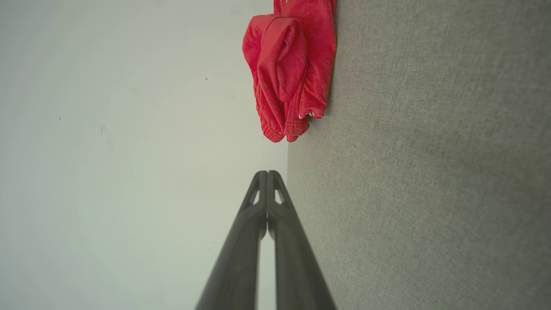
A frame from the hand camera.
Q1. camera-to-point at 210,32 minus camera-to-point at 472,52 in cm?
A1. approximately 42.3 centimetres

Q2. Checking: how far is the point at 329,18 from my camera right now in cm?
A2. approximately 20.8 centimetres

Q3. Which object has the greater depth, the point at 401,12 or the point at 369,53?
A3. the point at 369,53

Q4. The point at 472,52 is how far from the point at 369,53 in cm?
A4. approximately 8.6 centimetres

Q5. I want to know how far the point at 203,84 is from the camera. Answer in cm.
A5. approximately 56.7 centimetres

